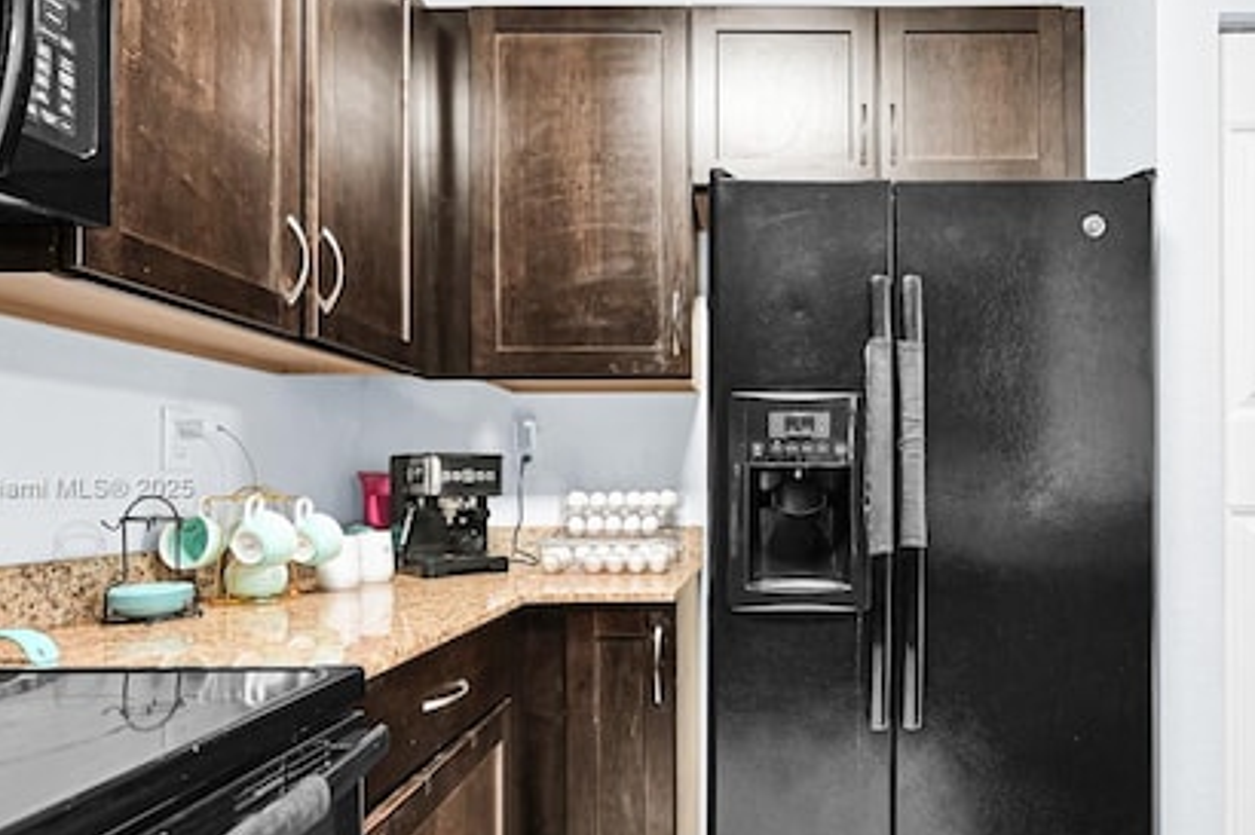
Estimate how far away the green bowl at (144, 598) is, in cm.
188.4
